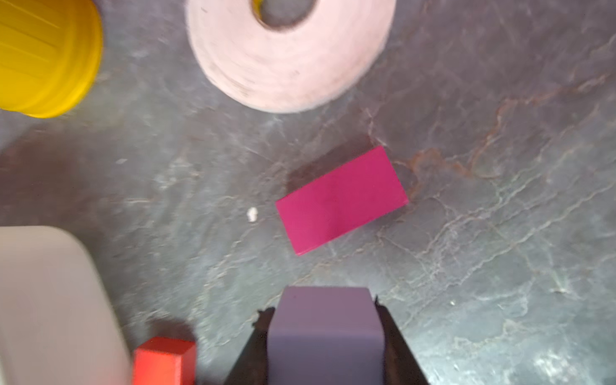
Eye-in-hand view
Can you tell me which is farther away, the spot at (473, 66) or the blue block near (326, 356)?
spot at (473, 66)

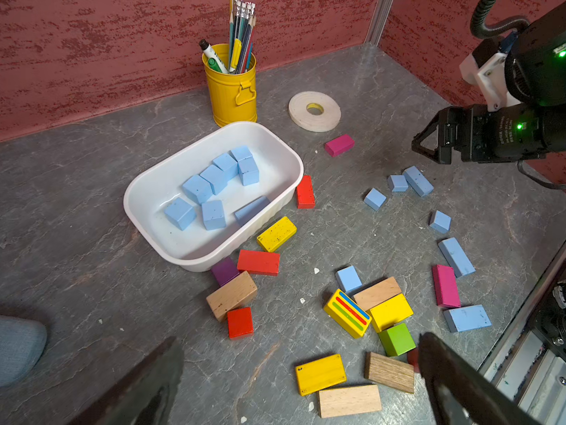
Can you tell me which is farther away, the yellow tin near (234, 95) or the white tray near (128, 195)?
yellow tin

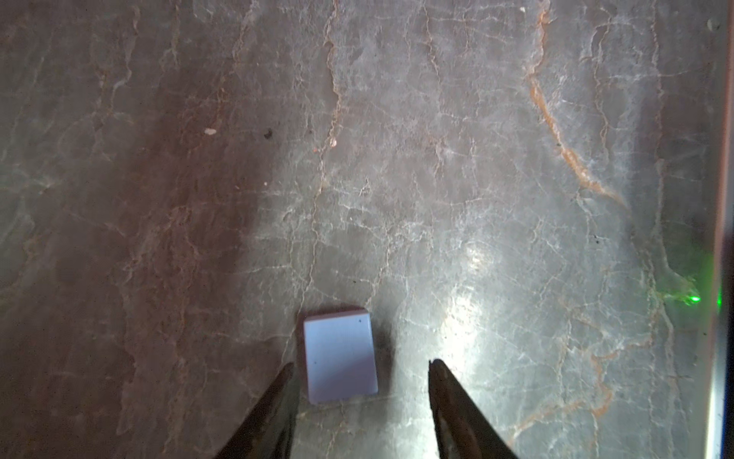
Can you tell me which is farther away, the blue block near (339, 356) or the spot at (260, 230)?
spot at (260, 230)

